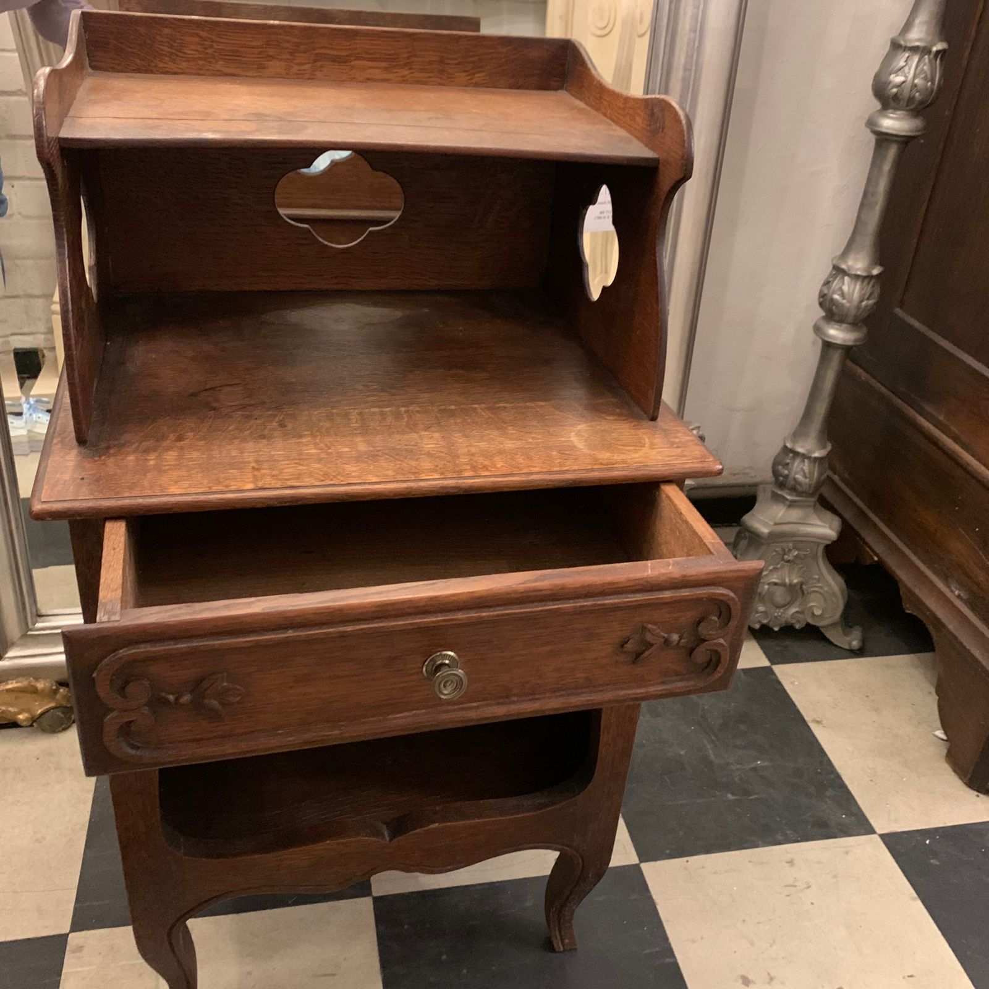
**Question:** Which is closest to the camera between the drawer front at x=387, y=674 and the quatrefoil cutout at x=339, y=199? Answer in JSON.
**Answer:** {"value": "drawer front"}

**Question:** Calculate the distance from the drawer front at x=387, y=674 to the curved side panel at x=69, y=227. Report lengths in m. Answer in JSON.
**Answer:** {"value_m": 0.354}

**Question:** Tell me if the point at x=558, y=194 is farther away than the open drawer at x=395, y=617. Answer in JSON.
**Answer:** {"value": true}

**Question:** What's the depth to the curved side panel at x=69, y=227 in m? Answer in JSON.
**Answer:** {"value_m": 0.955}

